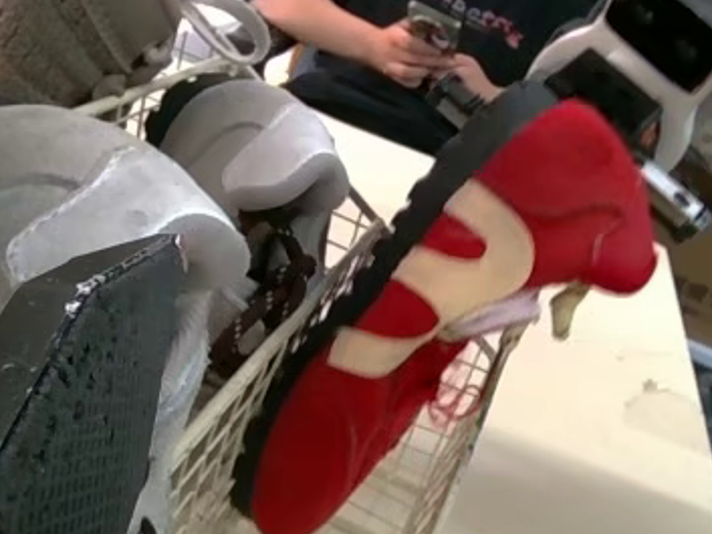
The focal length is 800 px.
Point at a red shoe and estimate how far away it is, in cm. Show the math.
Pixel: (533, 202)
Edges: (246, 434), (624, 152)
Apparent size = √((624 - 246)² + (434 - 152)²) = 472 px
Actual size ≈ 14.0 cm
Distance from the camera = focal length · actual size / apparent size = 800 · 14.0 / 472 = 23.7 cm
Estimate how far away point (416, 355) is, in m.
0.23
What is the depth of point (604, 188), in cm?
22.3
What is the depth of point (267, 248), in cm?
24.2
